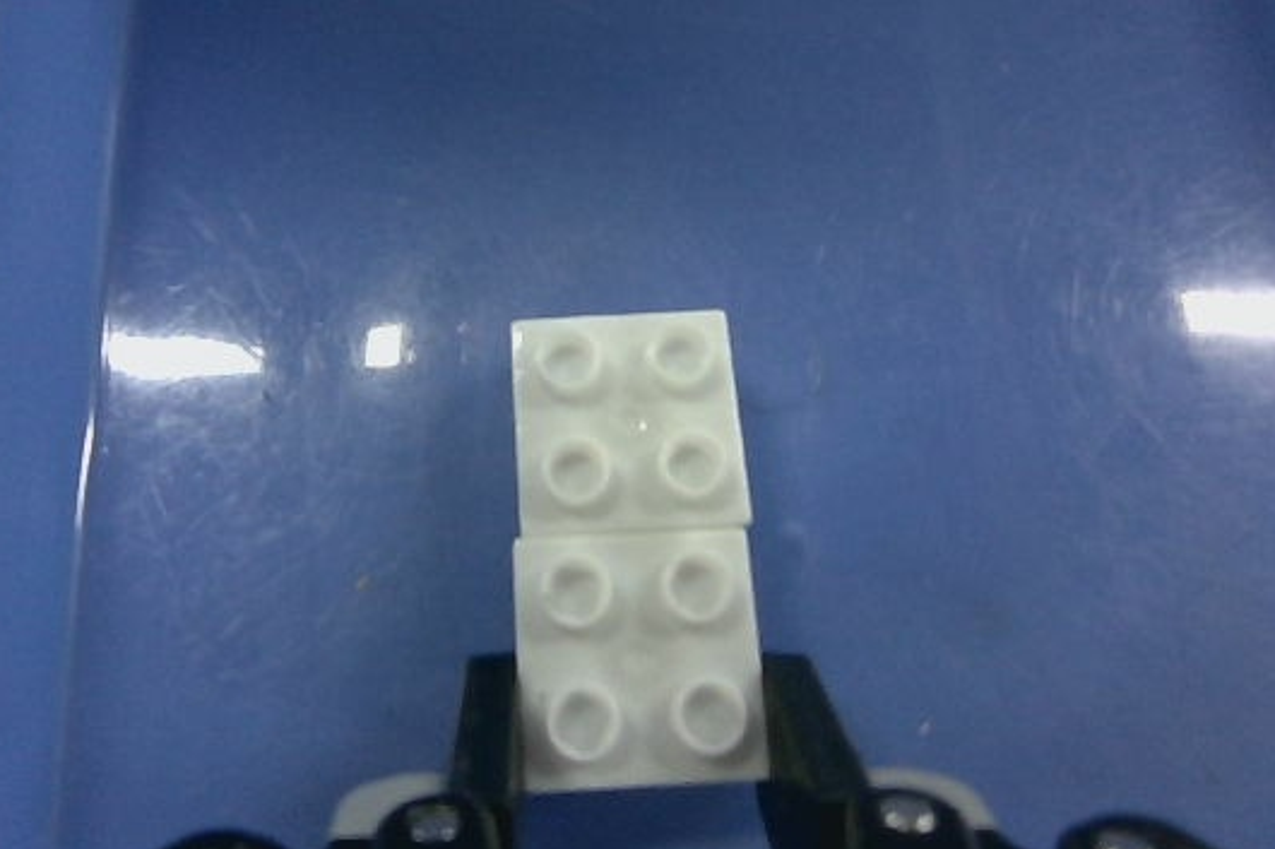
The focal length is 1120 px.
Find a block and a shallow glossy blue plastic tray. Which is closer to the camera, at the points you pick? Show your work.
Block: pixel (629, 441), depth ≈ 15.8 cm
Shallow glossy blue plastic tray: pixel (313, 68), depth ≈ 20.5 cm
Depths: 15.8 < 20.5
Closer to the camera: block
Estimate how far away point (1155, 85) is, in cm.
20.5
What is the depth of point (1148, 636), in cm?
16.9
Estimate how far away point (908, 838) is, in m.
0.11
